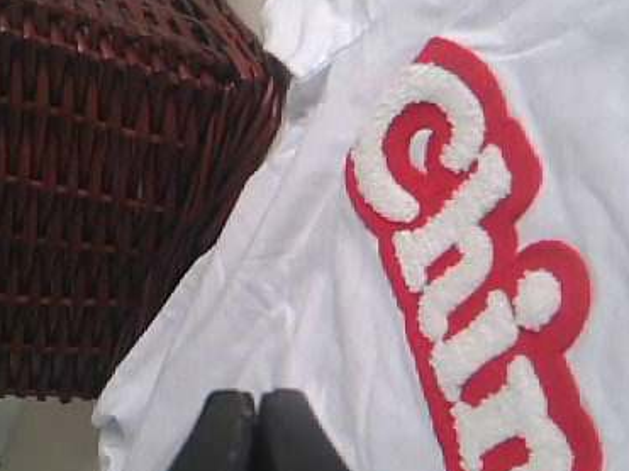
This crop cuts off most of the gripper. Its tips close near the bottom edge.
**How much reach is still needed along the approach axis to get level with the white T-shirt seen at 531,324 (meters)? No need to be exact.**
0.15 meters

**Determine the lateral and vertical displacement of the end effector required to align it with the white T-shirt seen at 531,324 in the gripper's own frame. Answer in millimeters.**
92 millimeters right, 54 millimeters down

